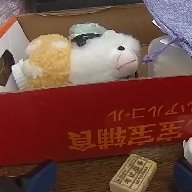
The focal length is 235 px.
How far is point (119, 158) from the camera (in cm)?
18.3
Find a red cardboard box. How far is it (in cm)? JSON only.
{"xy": [85, 123], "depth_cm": 15.6}
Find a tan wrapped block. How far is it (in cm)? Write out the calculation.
Pixel: (133, 182)
Opposite edges: (119, 169), (148, 186)
Span in pixels = √((148 − 119)² + (186 − 169)²) = 34 px
True span ≈ 2.3 cm
Depth = focal length × true span / span in pixels = 235 × 2.3 / 34 = 15.9 cm
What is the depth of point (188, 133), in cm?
17.8
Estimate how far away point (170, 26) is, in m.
0.211
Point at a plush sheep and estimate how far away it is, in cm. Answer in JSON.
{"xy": [85, 58], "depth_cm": 21.6}
